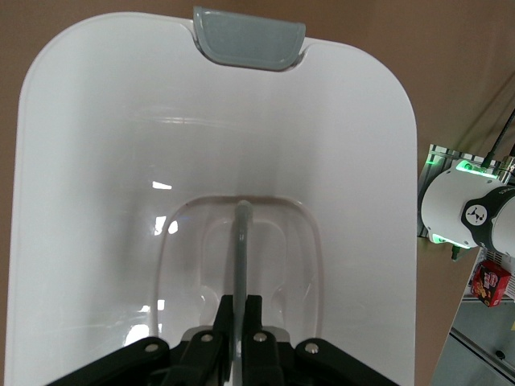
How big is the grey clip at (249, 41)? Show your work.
True span ≈ 5.5 cm
Edges: (196, 33), (300, 50)
Apparent span = √((300 − 196)² + (50 − 33)²) = 105 px
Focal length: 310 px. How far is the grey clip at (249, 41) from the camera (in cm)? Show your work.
Depth = focal length × true span ÷ apparent span = 310 × 5.5 ÷ 105 = 16.2 cm
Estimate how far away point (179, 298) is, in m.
0.187
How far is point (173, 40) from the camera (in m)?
0.157
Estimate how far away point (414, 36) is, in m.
0.536
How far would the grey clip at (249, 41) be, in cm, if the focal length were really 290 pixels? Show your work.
Depth = focal length × true span ÷ apparent span = 290 × 5.5 ÷ 105 = 15.2 cm
